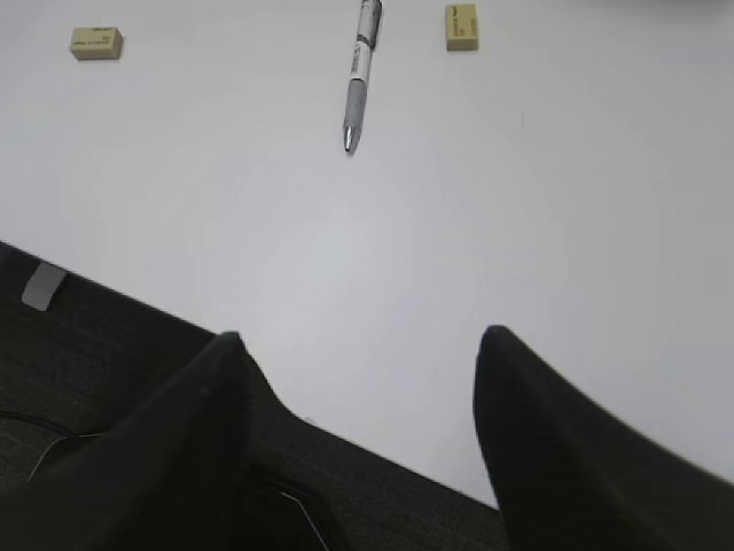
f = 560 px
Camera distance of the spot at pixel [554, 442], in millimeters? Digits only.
78
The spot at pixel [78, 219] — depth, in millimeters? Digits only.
371
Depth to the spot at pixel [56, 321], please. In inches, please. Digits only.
41.2
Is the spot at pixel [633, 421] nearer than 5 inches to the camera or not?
No.
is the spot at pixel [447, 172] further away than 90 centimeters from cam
No.
